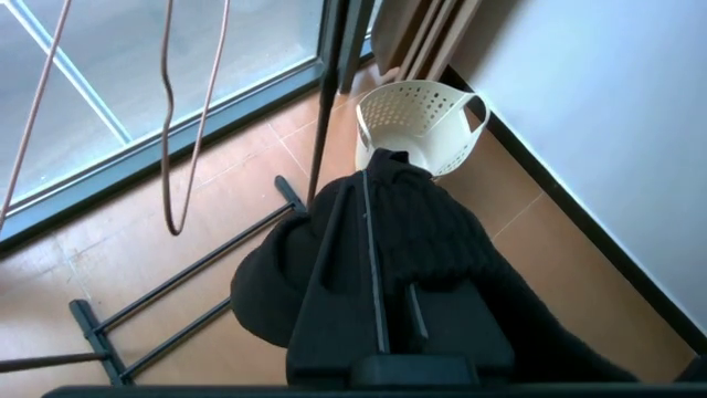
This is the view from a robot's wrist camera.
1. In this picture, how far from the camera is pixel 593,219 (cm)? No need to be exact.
Around 148 cm
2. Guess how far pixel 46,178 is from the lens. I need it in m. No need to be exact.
Around 1.17 m
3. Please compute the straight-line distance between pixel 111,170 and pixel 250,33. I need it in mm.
Around 682 mm
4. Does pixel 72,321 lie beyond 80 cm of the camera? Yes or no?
Yes
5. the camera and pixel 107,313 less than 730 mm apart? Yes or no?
No
